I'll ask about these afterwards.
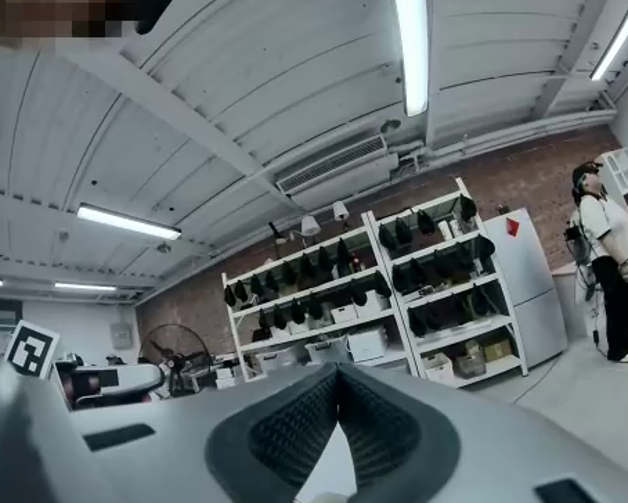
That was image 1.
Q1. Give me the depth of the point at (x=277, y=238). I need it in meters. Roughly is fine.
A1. 2.9 meters

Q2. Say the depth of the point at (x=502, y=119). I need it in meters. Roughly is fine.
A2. 2.2 meters

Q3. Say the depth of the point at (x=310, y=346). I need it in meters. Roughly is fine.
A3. 2.2 meters

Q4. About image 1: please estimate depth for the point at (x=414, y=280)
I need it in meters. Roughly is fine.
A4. 1.9 meters

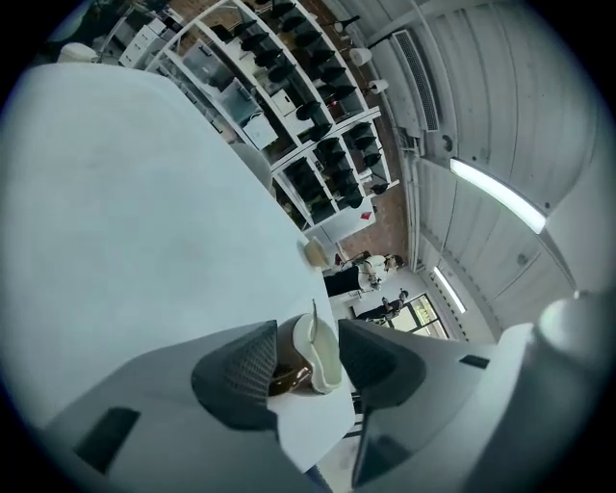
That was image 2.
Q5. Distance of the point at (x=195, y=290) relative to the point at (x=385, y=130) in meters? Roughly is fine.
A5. 3.3 meters

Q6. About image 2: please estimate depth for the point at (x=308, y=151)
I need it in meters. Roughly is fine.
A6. 1.6 meters

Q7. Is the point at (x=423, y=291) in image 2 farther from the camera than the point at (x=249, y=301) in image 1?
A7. yes

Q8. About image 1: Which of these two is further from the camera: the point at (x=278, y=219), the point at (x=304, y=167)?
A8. the point at (x=278, y=219)

